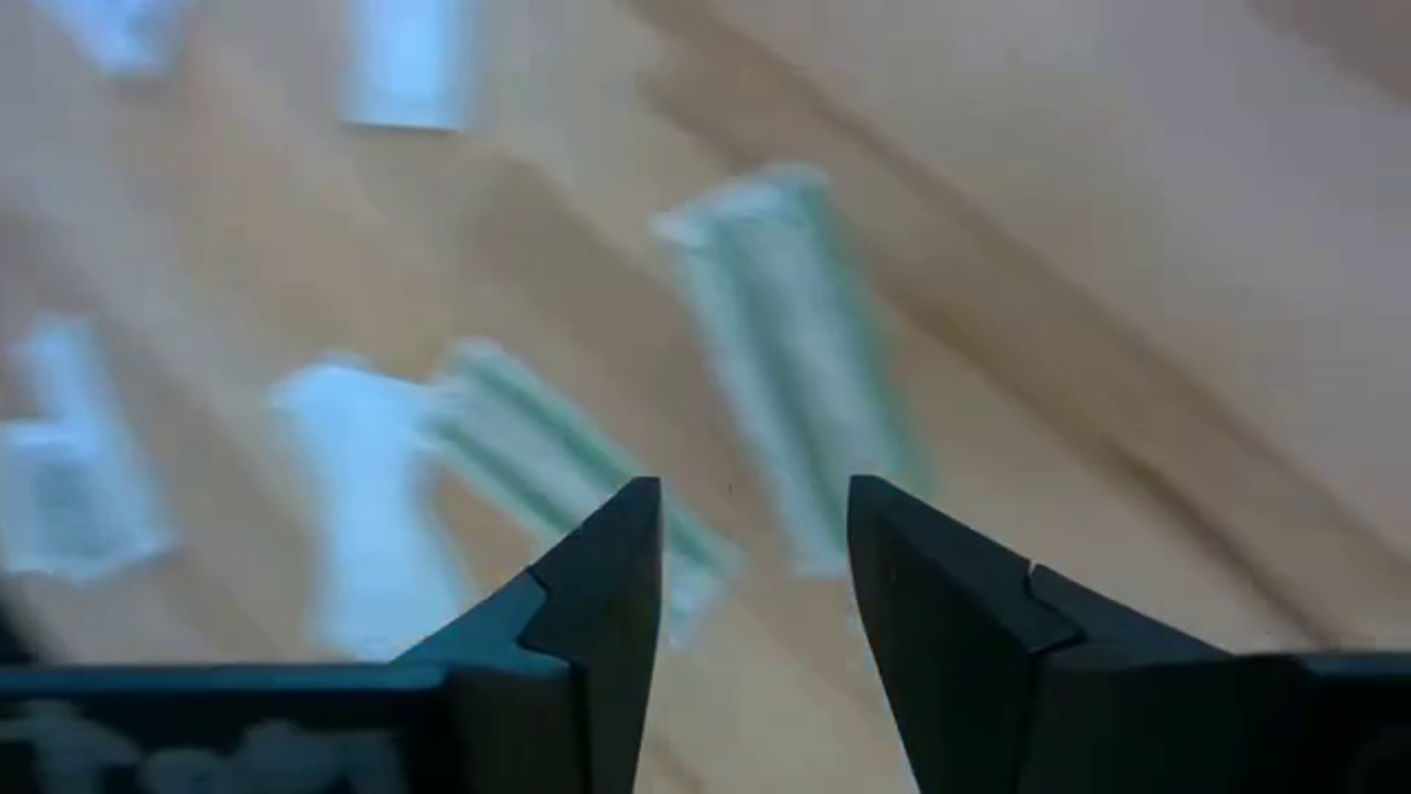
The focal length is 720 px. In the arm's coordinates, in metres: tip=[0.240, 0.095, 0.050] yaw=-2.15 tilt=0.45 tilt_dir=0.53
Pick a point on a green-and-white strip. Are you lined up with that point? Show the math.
Green-and-white strip: pixel (766, 263)
Spot straight below the gripper: (850, 437)
Gap right in the image ≈ -0.020 m
Gap up in the image ≈ 0.038 m
Image right, in the arm's axes = (cos(yaw), sin(yaw)) = (cos(-2.15), sin(-2.15)) = (-0.547, -0.837)
Image up, in the arm's axes = (-sin(yaw), cos(yaw)) = (0.837, -0.547)
Move = gap right · image right + gap up · image up = -0.020 · (-0.547, -0.837) + 0.038 · (0.837, -0.547) = (0.043, -0.004) m
Goal = tip + move = (0.240, 0.095) + (0.043, -0.004) = (0.283, 0.091) m
Distance to move = √(0.043² + (-0.004)²) = 0.043 m
Lined up (within 0.02 m)? 0.043 ≥ 0.02, so no
